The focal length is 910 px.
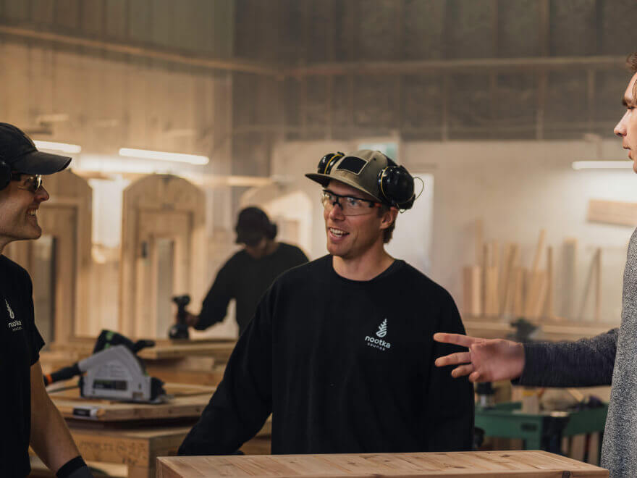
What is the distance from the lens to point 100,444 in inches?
142

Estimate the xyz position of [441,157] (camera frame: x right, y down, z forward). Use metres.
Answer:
(1.37, -0.91, 10.08)

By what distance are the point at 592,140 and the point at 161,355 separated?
5.94 metres

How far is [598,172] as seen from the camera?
370 inches

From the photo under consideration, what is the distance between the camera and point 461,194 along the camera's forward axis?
9.98 metres

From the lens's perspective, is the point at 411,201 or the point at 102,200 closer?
the point at 411,201

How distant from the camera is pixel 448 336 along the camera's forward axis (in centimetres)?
230

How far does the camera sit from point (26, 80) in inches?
346

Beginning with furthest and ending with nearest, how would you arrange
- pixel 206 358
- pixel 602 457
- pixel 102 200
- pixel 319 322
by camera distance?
pixel 102 200 > pixel 206 358 > pixel 319 322 > pixel 602 457

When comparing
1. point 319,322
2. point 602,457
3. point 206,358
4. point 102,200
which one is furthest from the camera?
point 102,200

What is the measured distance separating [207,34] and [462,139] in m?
3.22

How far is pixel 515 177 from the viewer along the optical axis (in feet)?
32.1

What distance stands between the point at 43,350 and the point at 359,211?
18.7 ft

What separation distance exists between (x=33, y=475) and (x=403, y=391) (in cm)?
301

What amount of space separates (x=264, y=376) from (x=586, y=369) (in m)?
0.95

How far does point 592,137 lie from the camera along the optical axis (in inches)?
371

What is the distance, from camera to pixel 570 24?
969 cm

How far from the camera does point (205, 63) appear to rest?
1042cm

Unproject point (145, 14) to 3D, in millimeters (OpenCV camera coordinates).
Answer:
(-1885, -2448, 10008)

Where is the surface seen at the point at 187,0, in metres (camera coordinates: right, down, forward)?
(-1.49, -2.71, 10.42)

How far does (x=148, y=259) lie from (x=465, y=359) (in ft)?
24.9

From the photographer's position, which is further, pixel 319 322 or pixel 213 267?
pixel 213 267
